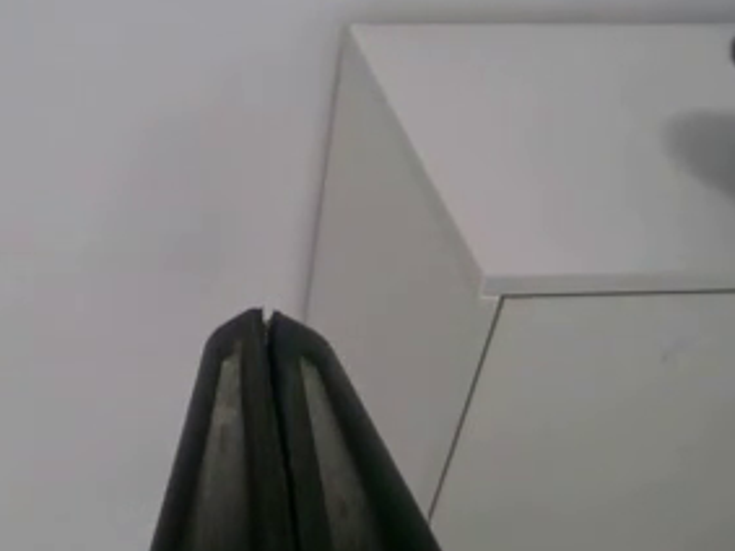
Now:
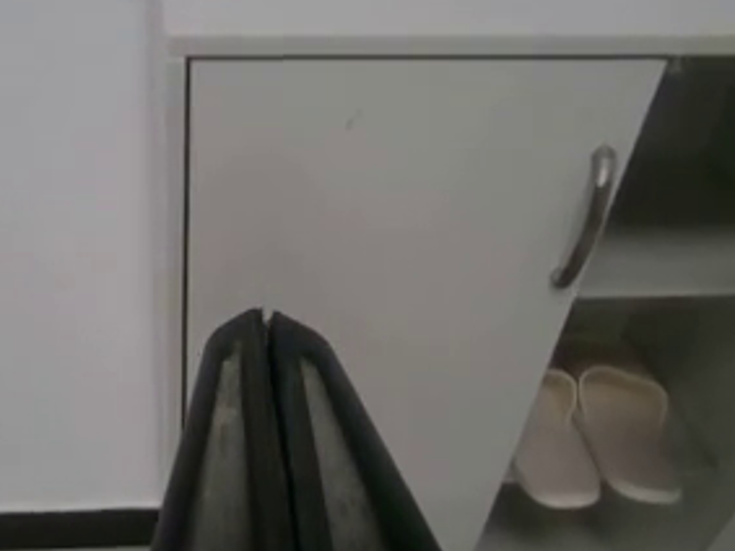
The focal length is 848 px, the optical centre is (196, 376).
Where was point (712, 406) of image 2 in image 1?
out of view
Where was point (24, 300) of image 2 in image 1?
[143, 426]
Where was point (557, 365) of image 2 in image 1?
hidden
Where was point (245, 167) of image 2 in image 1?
[535, 407]
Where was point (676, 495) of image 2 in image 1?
out of view
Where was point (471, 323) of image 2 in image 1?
[733, 536]
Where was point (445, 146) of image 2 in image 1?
out of view
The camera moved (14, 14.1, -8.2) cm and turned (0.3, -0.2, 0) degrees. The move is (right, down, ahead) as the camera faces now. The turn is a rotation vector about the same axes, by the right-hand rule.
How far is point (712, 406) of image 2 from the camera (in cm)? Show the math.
In image 1: out of view, so can't triangulate
Estimated depth: about 86.9 cm
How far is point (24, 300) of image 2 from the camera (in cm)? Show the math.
In image 1: (143, 426)
Lens distortion: small
Corrected for the turn = (143, 426) rotated by (-0.3, 0.2, 0) degrees = (146, 430)
Disparity in y = 430 - 300 = 130 px
Pixels from centre = 430 - 376 = 54 px
Depth = (focal length * move down - pixels from centre * move ahead) / disparity = (848 * 14.1 - 54 * (-8.2)) / 130 = (11956.8 - (-442.8)) / 130 = 12399.6 / 130 = 95.4 cm
